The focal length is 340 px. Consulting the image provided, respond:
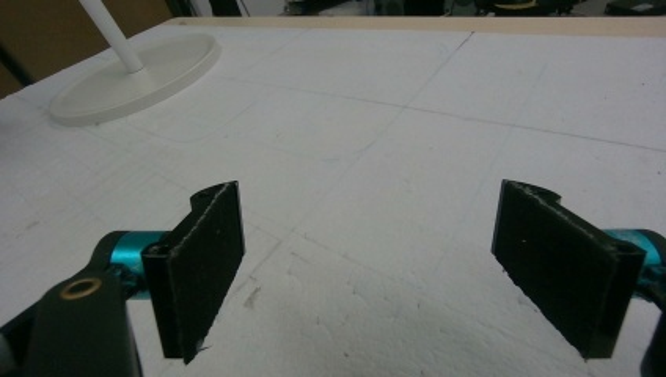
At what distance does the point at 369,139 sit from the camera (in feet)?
0.73

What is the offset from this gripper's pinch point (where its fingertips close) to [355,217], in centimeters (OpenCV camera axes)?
(0.3, 0.9, 6.4)

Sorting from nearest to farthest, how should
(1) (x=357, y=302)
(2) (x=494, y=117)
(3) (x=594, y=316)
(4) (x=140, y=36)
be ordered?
1. (3) (x=594, y=316)
2. (1) (x=357, y=302)
3. (2) (x=494, y=117)
4. (4) (x=140, y=36)

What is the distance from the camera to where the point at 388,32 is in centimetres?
35.0

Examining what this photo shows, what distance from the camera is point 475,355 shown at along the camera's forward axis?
11.6 centimetres

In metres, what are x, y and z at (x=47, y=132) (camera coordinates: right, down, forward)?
(-0.312, -0.061, 0.371)

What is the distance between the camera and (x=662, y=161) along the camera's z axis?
15.7 cm

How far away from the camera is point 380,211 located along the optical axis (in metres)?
0.17

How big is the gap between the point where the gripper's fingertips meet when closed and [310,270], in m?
0.06

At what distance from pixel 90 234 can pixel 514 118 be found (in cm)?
27.6

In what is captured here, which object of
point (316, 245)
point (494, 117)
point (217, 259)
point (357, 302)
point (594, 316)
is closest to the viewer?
point (594, 316)

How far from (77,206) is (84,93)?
23.3 centimetres

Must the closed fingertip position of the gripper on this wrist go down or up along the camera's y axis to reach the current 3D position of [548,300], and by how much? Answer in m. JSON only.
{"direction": "down", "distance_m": 0.019}

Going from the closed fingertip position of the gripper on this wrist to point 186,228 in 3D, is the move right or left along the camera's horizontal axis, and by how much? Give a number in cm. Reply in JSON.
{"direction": "left", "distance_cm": 4.2}

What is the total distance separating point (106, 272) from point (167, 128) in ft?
0.89

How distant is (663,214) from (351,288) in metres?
0.13

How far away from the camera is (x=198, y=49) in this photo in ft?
1.40

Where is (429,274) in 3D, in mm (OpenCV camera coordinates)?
(41, 36, 143)

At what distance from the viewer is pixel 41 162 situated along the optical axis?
319 millimetres

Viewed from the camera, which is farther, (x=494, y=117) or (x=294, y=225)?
(x=494, y=117)

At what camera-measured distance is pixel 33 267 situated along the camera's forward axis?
20.8cm

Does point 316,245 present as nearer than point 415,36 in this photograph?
Yes

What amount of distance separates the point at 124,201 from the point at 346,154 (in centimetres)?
15.8

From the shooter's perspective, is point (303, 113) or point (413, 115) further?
point (303, 113)

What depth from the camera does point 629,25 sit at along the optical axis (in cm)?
25.2

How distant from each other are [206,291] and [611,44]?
0.991 ft

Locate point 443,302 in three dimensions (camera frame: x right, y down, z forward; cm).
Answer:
(4.3, 4.5, 13.3)
